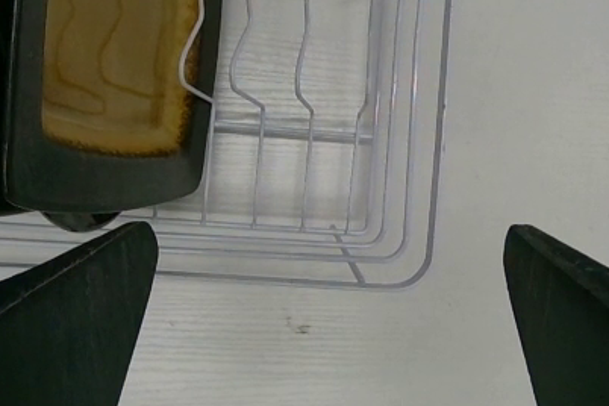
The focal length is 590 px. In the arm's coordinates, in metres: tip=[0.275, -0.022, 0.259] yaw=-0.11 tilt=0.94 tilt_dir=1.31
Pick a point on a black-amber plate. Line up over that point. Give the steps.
Black-amber plate: pixel (106, 134)
Spot straight below the gripper: (272, 206)
Gap right in the picture ≈ -0.076 m
Gap up in the picture ≈ 0.034 m
Picture right, in the arm's axes = (cos(yaw), sin(yaw)) = (cos(-0.11), sin(-0.11)) = (0.994, -0.110)
Picture up, in the arm's axes = (-sin(yaw), cos(yaw)) = (0.110, 0.994)
Move = gap right * picture right + gap up * picture up = -0.076 * (0.994, -0.110) + 0.034 * (0.110, 0.994) = (-0.072, 0.042) m
New position = tip + move = (0.275, -0.022) + (-0.072, 0.042) = (0.203, 0.020) m
Length of the move = sqrt((-0.072)^2 + 0.042^2) = 0.083 m
Lined up to begin with (within 0.02 m)? 0.083 >= 0.02, so no
